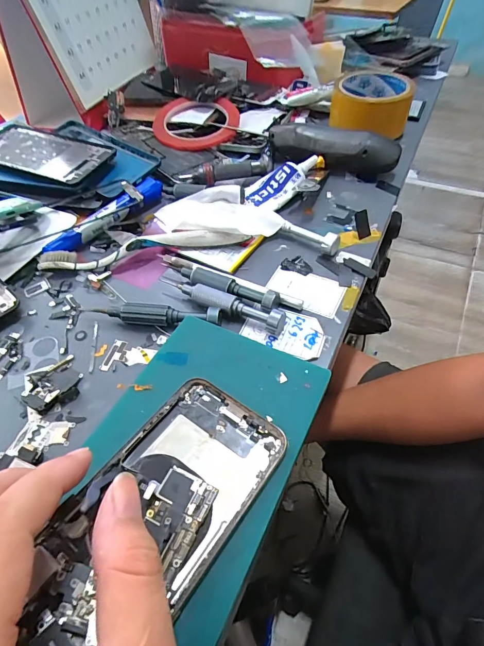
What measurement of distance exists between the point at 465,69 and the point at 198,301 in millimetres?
2767

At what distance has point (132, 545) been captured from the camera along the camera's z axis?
0.130 metres

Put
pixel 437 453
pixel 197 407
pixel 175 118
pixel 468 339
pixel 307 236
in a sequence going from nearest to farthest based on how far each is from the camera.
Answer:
pixel 197 407 < pixel 307 236 < pixel 437 453 < pixel 175 118 < pixel 468 339

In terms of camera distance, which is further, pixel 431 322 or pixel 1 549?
pixel 431 322

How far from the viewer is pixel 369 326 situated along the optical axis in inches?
25.75

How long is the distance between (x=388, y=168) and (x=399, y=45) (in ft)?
1.165

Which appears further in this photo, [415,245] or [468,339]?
[415,245]

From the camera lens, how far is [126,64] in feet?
1.750

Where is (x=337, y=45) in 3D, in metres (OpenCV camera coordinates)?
(0.141, -0.410, 0.550)

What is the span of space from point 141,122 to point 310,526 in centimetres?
85.0

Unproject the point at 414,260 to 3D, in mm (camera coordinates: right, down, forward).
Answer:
(650, -233, 1400)

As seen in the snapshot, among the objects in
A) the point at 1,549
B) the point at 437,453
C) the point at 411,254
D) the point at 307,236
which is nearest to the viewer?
the point at 1,549

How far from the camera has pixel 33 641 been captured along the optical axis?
145 mm

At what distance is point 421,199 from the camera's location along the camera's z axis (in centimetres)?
163.9

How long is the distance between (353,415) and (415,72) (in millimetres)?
537

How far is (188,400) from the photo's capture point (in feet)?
0.716

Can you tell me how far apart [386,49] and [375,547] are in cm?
72.4

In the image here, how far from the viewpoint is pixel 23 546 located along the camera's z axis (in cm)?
11.7

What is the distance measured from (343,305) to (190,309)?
119mm

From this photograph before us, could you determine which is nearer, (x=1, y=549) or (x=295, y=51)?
(x=1, y=549)

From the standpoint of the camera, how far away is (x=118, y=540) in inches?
5.16

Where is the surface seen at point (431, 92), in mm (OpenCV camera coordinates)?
(277, -336, 543)

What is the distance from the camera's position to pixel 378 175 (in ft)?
1.305
